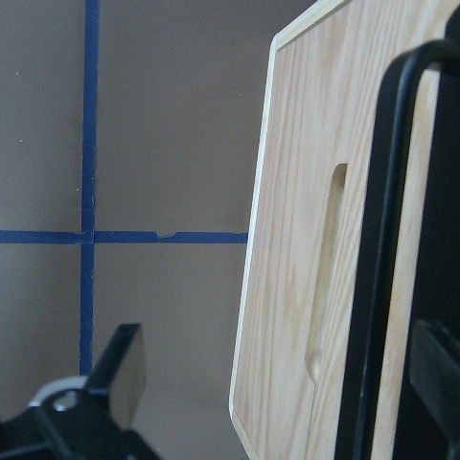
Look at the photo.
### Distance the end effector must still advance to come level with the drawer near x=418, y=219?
About 21 mm.

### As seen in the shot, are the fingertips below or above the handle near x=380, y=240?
In the shot, the fingertips are below the handle near x=380, y=240.

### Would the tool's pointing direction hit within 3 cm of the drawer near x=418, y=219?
no

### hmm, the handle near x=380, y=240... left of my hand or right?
That's right.

